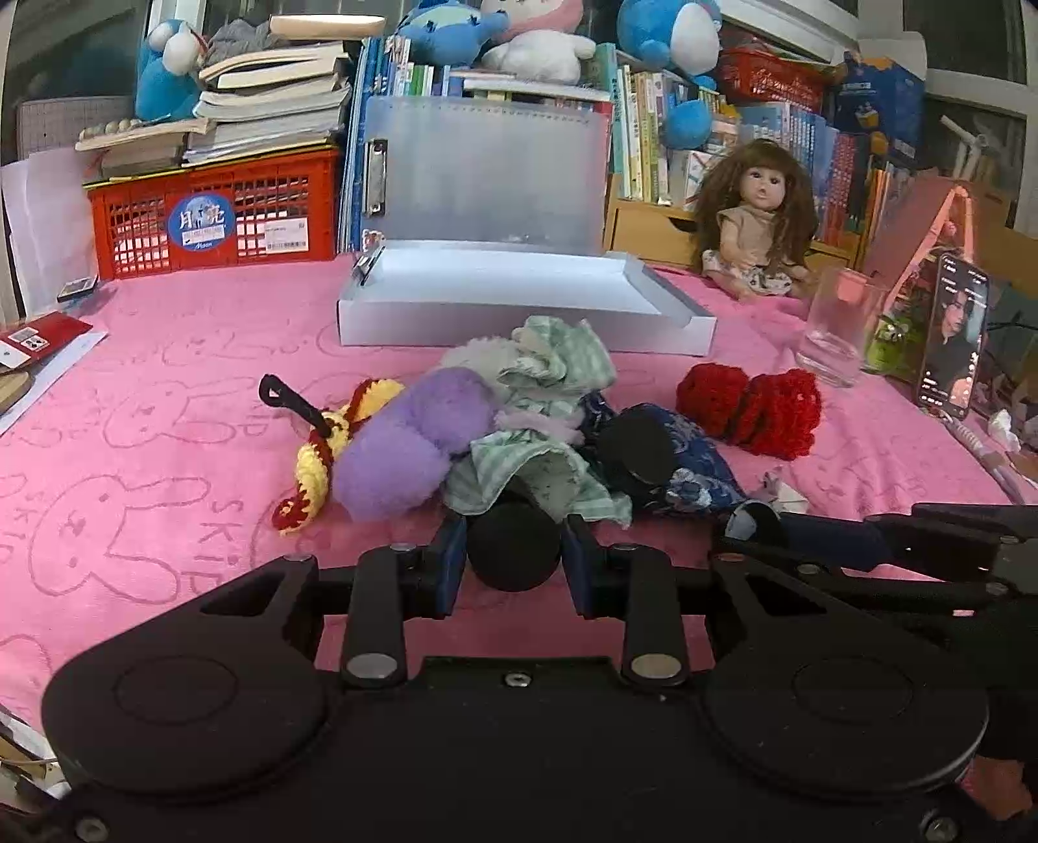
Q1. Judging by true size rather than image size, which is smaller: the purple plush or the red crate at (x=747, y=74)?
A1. purple plush

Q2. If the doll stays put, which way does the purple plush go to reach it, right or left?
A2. right

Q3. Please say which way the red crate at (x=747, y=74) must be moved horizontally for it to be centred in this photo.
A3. left

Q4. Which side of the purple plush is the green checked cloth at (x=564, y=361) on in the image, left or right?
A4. right

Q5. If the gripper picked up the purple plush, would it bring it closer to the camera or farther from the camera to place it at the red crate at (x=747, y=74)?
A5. farther

